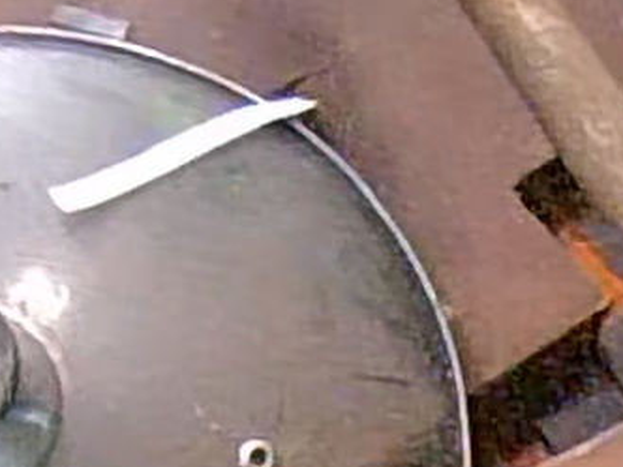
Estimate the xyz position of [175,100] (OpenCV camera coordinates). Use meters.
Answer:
(-0.039, -0.039, 0.399)

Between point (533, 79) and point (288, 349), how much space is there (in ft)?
0.387

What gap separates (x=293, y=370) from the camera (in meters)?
0.343

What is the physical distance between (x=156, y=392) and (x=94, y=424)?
1.7 cm

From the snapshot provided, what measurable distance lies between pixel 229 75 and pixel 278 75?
0.015 m

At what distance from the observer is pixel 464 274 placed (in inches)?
14.71

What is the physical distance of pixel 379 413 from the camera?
1.117 ft

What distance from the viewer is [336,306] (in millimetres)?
353

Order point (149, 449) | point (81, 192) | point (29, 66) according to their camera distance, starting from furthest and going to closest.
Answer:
point (29, 66) > point (81, 192) > point (149, 449)

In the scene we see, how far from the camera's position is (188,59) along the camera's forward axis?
0.413 meters

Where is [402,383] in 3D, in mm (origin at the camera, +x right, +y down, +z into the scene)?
(23, 38, 346)

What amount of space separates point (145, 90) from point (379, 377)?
0.377 ft

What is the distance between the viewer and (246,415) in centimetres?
33.2

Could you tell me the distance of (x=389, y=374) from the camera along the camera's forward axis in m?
0.346

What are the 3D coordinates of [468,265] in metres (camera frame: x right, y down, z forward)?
(0.043, 0.009, 0.374)

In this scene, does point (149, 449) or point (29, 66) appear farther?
point (29, 66)

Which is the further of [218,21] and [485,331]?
[218,21]

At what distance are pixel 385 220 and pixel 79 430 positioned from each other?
10.5 cm

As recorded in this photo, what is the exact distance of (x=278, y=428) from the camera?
333mm

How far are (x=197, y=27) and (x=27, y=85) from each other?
57 mm

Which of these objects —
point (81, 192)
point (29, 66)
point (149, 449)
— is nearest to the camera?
point (149, 449)

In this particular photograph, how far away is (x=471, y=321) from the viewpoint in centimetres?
36.7

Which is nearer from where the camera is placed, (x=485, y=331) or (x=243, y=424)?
(x=243, y=424)
